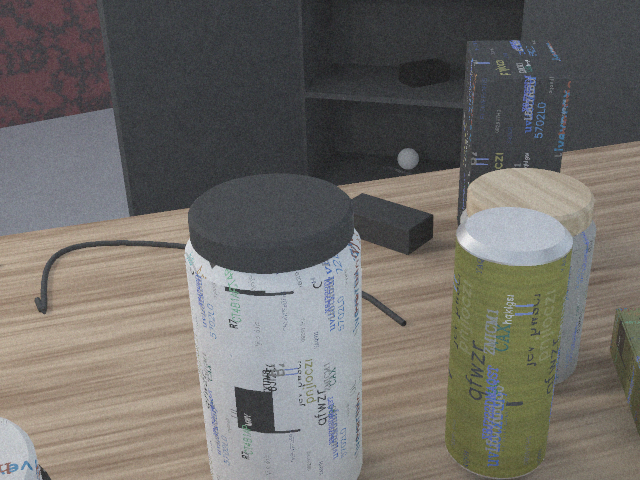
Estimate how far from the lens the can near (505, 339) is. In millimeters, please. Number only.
383

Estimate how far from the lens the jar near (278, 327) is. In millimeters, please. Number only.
352

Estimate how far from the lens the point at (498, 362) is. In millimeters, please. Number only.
390

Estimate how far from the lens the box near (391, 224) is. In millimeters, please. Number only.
637

